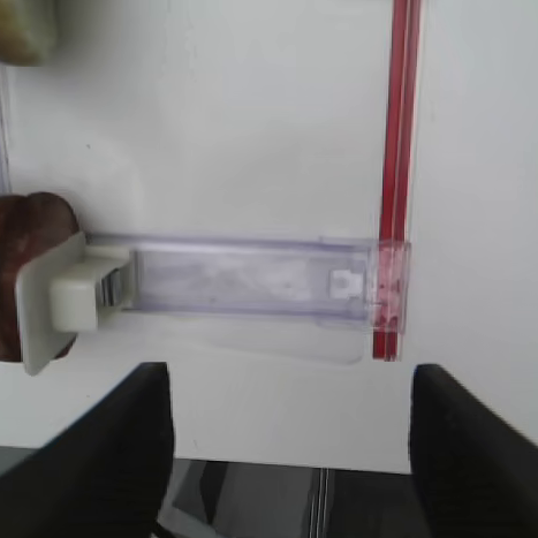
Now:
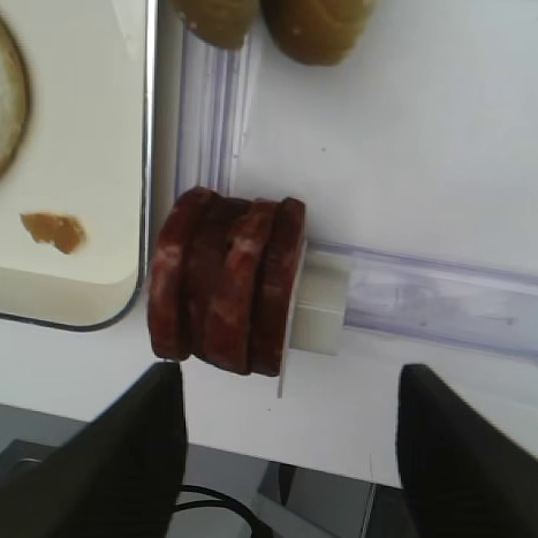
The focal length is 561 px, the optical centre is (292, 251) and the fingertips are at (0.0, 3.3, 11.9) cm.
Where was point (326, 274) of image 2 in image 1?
[95, 262]
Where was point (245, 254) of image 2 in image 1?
out of view
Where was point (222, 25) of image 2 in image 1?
out of view
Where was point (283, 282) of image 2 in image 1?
[16, 266]
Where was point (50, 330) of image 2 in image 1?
out of view
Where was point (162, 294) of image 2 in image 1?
out of view
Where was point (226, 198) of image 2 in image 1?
out of view
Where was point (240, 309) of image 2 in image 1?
out of view
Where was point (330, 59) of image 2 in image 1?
[22, 56]
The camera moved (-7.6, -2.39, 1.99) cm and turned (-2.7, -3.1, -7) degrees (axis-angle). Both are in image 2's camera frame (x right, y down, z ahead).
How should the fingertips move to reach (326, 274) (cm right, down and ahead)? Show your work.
Match in image 1: (95, 262)
Lens distortion: small
Corrected for the turn = (95, 262) rotated by (2.7, 3.1, 7) degrees = (130, 214)
Parallax in x = 130 - 326 = -196 px
Pixels from centre = 130 - 292 = -162 px
Depth = (focal length * move right - pixels from centre * move ahead) / parallax = (561 * (-7.6) - (-162) * 1.99) / (-196) = (-4263.6 - (-322.38)) / (-196) = -3941.22 / (-196) = 20.1 cm
Right of the camera = (x - centre x) * depth / focal length = (326 - 292) * 20.1 / 561 = 1.2 cm
Down from the camera = (y - centre y) * depth / focal length = (274 - 251) * 20.1 / 561 = 0.8 cm
Offset = (right, down, depth) - fingertips = (1.2, 0.8, 20.1) - (0.0, 3.3, 11.9) = (1.2, -2.5, 8.2) cm
Is that point where the fingertips would close? no
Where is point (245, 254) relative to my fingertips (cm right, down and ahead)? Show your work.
Match in image 1: out of view, so can't triangulate
Depth ~ 16.5 cm
Right of the camera = (x - centre x) * depth / focal length = (245 - 292) * 16.5 / 561 = -1.4 cm
Down from the camera = (y - centre y) * depth / focal length = (254 - 251) * 16.5 / 561 = 0.1 cm
Offset = (right, down, depth) - fingertips = (-1.4, 0.1, 16.5) - (0.0, 3.3, 11.9) = (-1.4, -3.2, 4.6) cm
Is that point where the fingertips would close? no
